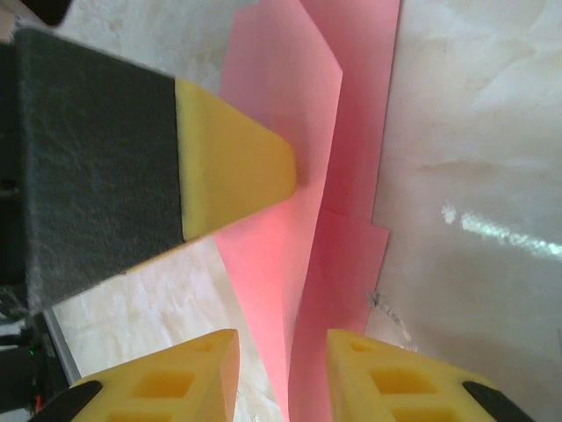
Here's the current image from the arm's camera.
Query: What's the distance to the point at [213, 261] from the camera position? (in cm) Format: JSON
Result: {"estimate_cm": 17.6}
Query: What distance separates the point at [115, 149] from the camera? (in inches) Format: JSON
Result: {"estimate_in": 2.7}
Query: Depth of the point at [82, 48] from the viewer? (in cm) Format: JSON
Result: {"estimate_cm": 6.7}
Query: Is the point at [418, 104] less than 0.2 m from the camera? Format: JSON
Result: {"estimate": true}
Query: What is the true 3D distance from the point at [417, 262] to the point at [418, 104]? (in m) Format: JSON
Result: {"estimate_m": 0.049}
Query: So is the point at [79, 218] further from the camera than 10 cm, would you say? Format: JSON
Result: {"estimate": false}
